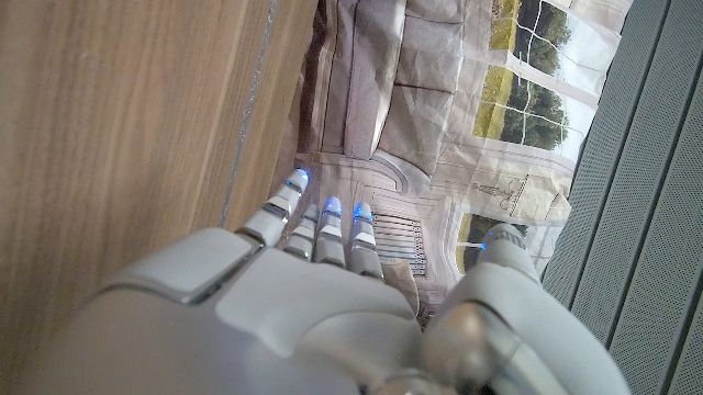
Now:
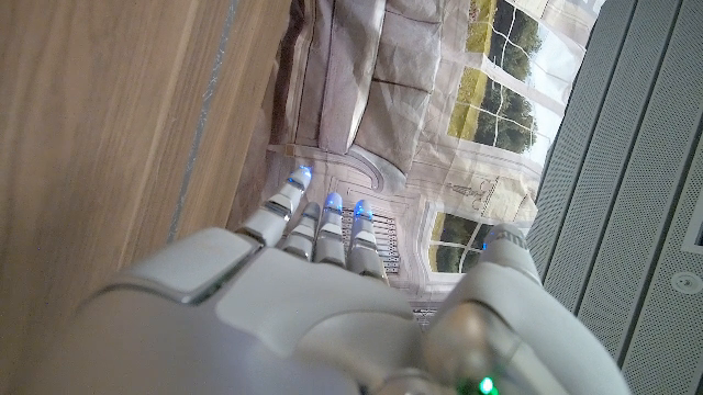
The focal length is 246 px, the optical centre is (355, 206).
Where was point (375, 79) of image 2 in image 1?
[397, 84]
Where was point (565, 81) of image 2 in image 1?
[598, 71]
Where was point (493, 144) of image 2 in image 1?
[521, 142]
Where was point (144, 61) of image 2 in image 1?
[199, 91]
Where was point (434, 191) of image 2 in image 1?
[460, 192]
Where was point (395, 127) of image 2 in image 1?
[419, 130]
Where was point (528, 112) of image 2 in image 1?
[558, 107]
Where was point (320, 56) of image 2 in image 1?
[343, 66]
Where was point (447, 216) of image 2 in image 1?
[474, 217]
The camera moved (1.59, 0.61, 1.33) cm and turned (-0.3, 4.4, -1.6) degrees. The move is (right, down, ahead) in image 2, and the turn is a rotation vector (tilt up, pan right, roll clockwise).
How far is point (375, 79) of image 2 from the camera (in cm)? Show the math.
Same point in image 1: (397, 84)
Lens distortion: small, but non-square pixels can throw off triangulation
Depth ≈ 59.6 cm
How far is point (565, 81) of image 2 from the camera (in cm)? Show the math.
Same point in image 1: (598, 71)
Lens distortion: small, but non-square pixels can throw off triangulation
Depth ≈ 73.3 cm
